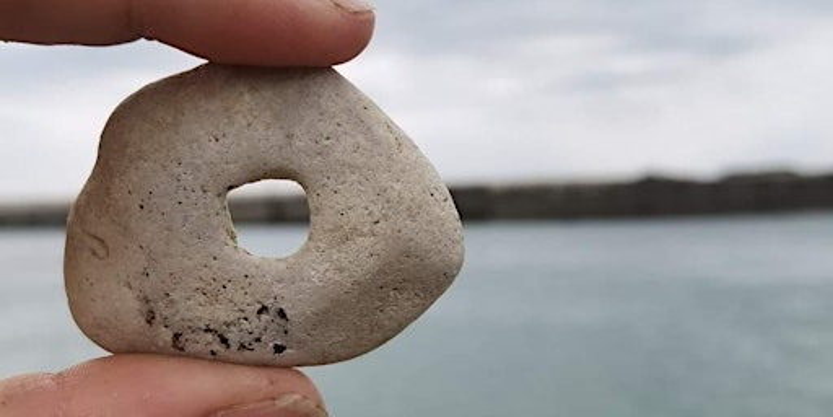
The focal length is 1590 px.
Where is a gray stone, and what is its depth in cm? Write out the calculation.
Pixel: (189, 230)
Opposite edges: (69, 227), (456, 217)
Span in pixels = √((456 − 69)² + (227 − 217)²) = 387 px
Real span ≈ 6.8 cm
Depth = focal length × real span / span in pixels = 1590 × 6.8 / 387 = 27.9 cm
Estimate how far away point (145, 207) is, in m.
0.279
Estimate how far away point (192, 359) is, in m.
0.280
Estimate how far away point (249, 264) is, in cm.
27.9
